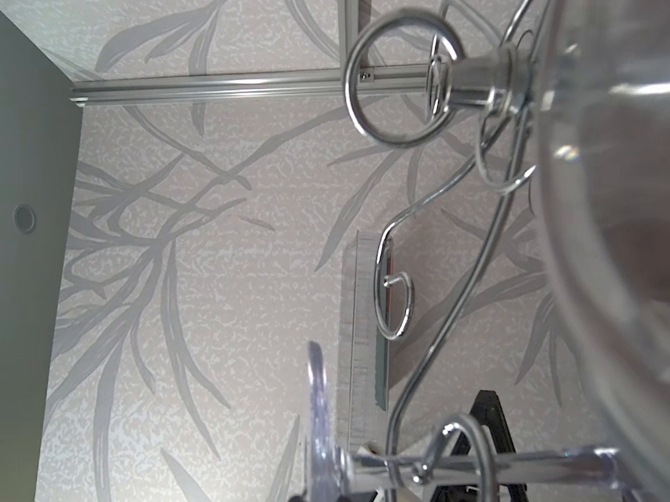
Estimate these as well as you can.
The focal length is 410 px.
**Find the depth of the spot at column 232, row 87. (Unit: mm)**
~803 mm

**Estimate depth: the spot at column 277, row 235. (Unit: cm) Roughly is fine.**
~76 cm

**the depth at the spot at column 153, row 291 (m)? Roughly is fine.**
~0.74 m

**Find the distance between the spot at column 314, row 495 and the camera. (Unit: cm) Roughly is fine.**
~9 cm

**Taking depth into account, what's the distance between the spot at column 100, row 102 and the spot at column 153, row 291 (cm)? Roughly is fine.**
~39 cm

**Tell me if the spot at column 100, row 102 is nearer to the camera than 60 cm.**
no

